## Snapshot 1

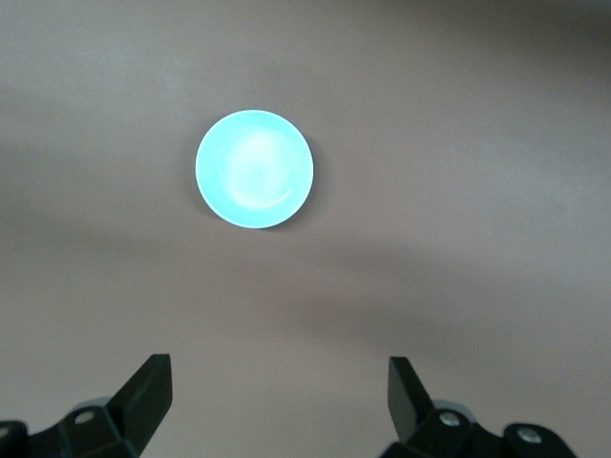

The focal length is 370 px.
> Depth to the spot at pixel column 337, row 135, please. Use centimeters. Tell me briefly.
Approximately 41.6 cm.
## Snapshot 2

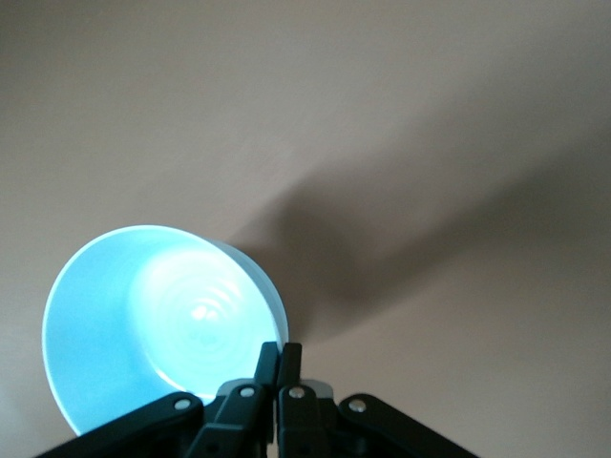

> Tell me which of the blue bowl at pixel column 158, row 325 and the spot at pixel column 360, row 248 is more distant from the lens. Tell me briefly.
My answer is the spot at pixel column 360, row 248.
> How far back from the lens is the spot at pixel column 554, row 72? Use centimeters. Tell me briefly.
The camera is 23.0 cm from the spot at pixel column 554, row 72.
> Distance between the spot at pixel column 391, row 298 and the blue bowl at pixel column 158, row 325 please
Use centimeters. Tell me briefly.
About 17.3 cm apart.
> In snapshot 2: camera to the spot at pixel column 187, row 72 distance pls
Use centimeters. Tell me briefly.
Its depth is about 28.5 cm.
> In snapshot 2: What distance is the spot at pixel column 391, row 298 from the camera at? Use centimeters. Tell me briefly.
It's roughly 29.3 cm from the lens.
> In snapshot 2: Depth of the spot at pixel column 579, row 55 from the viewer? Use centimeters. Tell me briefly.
About 22.5 cm.
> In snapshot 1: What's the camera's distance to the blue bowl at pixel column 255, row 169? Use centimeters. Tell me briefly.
The camera is 40.9 cm from the blue bowl at pixel column 255, row 169.
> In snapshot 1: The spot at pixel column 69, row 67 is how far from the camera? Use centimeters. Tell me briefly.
Roughly 39.2 cm.
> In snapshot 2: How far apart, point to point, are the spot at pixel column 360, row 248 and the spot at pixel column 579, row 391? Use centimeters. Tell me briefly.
Best guess: 19.7 cm.
